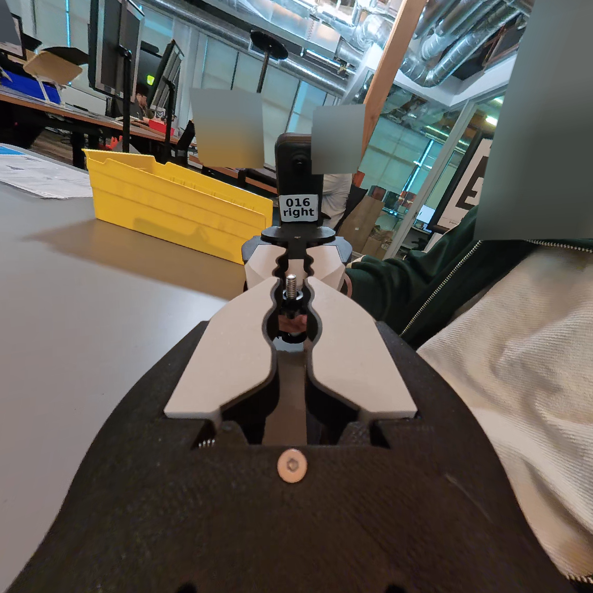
The camera sees pixel (18, 569) at a depth of 4.1 inches.
The camera sees the grey table @ (80, 321) at a depth of 8.8 inches.
The camera sees pixel (14, 502) at a depth of 4.7 inches.
